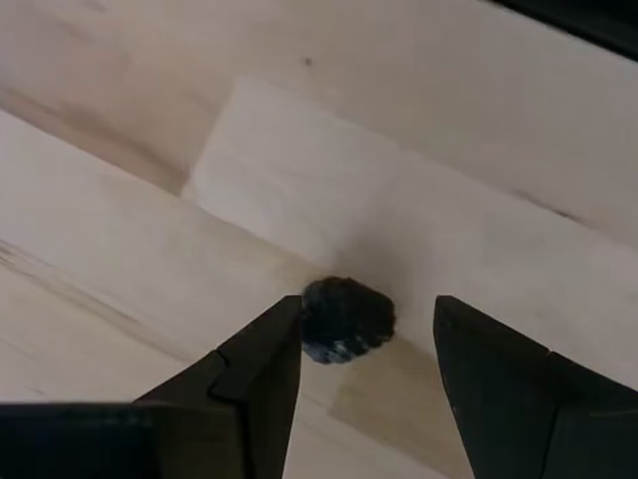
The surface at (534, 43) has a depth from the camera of 124mm.
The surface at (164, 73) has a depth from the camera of 137mm.
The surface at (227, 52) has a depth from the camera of 135mm.
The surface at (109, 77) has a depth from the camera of 140mm.
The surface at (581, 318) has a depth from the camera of 118mm.
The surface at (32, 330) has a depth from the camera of 137mm.
